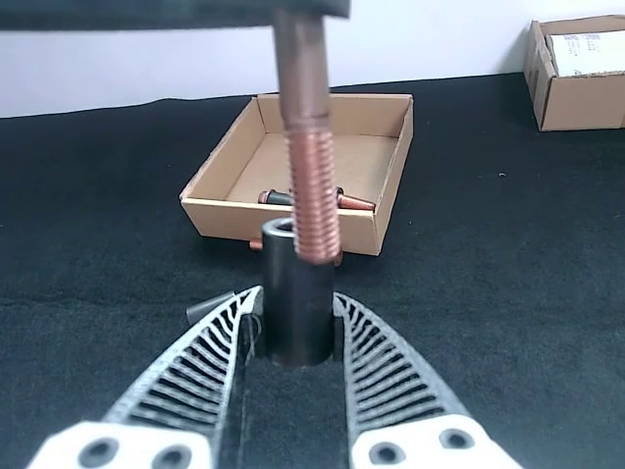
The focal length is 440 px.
Q: Along the viewing direction, how far away is the sleeve near (296, 317)? Give it in inches.
A: 4.7 inches
Q: need distance the point at (346, 276) to the sleeve near (296, 317)
Give it in inches.
A: 7.7 inches
Q: camera to the point at (397, 148) distance pls
Give it in inches.
A: 13.9 inches
Q: For this image, is the camera closer to the point at (346, 276) or not, when compared with the point at (577, 29)? True or false?
A: True
Q: Estimate the camera's range to the point at (591, 92). Give it in inches.
A: 13.2 inches
Q: need distance the point at (370, 96) to the point at (69, 49)
Give it in inches.
A: 15.9 inches
Q: Guess how far the point at (370, 96) is from the lens. Give it in inches.
A: 15.9 inches
Q: Is the point at (566, 93) farther from the camera than the point at (69, 49), or is it the other way around?
A: The point at (69, 49)
